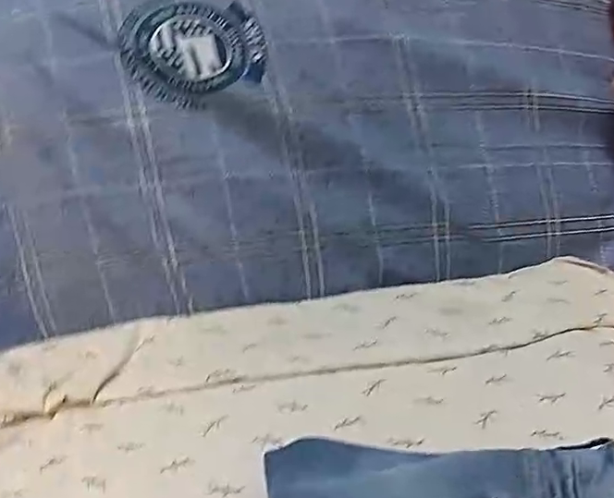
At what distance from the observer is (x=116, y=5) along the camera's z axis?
0.577 metres

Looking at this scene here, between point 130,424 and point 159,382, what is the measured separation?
0.186 ft

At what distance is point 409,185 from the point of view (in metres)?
0.632

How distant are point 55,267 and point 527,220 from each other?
0.546m

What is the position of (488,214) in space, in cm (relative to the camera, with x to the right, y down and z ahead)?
(21.5, -4.6, 64.8)

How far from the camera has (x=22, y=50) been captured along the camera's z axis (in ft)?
1.823

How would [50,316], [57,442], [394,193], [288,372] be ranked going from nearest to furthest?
1. [57,442]
2. [288,372]
3. [50,316]
4. [394,193]

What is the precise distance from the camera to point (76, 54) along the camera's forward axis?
56.6 cm

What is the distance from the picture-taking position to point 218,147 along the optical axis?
594 millimetres

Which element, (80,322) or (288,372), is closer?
(288,372)

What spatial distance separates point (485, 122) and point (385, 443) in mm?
413

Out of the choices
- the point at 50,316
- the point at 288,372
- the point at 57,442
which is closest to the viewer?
the point at 57,442

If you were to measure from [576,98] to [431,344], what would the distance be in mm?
407

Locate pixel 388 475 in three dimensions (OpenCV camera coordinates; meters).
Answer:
(0.050, 0.126, 0.305)

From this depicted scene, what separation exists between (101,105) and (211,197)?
0.513ft

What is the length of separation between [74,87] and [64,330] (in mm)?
269

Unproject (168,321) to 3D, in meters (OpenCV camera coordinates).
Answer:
(-0.146, 0.075, 0.584)

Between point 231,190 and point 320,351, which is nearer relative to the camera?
point 320,351

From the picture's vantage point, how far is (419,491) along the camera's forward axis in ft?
0.960

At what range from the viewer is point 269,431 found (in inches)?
17.11

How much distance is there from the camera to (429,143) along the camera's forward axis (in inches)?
25.05

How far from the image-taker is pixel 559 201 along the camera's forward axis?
0.665m
